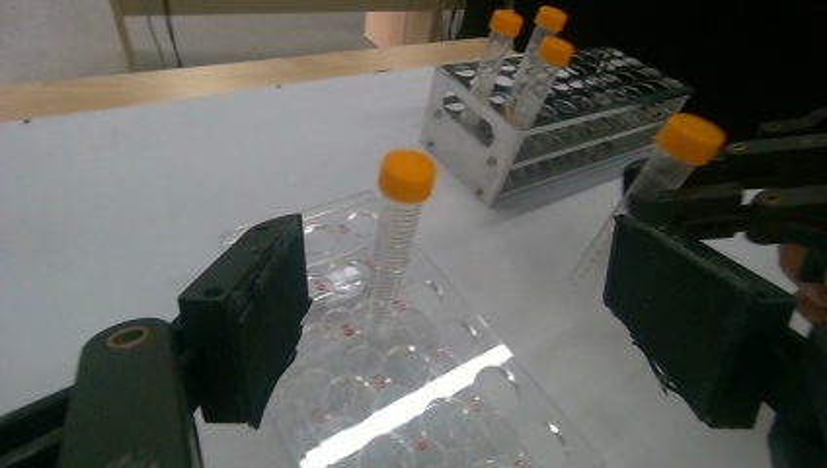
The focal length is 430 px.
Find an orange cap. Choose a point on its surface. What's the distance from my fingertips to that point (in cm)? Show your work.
Where the fingertips would meet: pixel (451, 241), depth ≈ 11.2 cm
Orange cap: pixel (408, 170), depth ≈ 15.5 cm
Ahead = object depth - fingertip depth = 15.5 - 11.2 = 4.3 cm
Right of the fingertips ≈ -1.2 cm
Down from the fingertips ≈ -2.5 cm
Total distance = √(ahead² + right² + down²) = √(4.3² + (-1.2)² + (-2.5)²) = 5.1 cm
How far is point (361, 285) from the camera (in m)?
0.18
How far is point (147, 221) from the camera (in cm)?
27.3
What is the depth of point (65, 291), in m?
0.23
